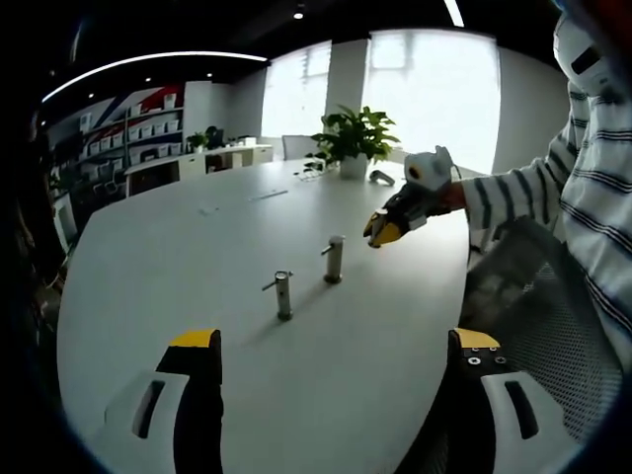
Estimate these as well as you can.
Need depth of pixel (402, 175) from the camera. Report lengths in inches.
49.1 in
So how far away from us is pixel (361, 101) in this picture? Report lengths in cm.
233.8 cm
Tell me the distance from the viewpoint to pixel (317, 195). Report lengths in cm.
66.3 cm
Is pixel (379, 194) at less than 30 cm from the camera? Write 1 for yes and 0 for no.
0
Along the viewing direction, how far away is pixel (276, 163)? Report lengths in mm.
1213 mm
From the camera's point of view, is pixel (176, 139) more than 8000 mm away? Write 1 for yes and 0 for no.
0
